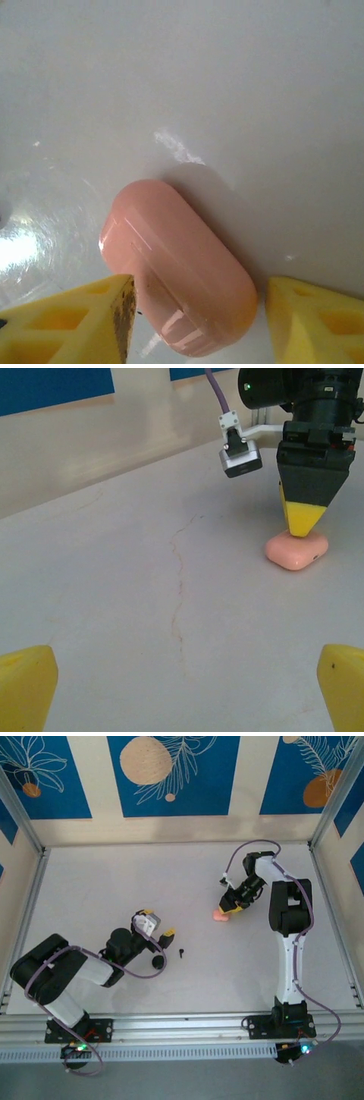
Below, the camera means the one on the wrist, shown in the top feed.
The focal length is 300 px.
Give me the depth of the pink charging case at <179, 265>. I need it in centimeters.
about 8.4 cm
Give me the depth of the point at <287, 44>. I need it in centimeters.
about 6.6 cm
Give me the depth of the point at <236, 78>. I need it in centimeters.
about 7.6 cm
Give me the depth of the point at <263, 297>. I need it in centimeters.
about 9.4 cm
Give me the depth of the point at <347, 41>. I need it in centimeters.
about 5.8 cm
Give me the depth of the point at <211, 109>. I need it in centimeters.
about 8.4 cm
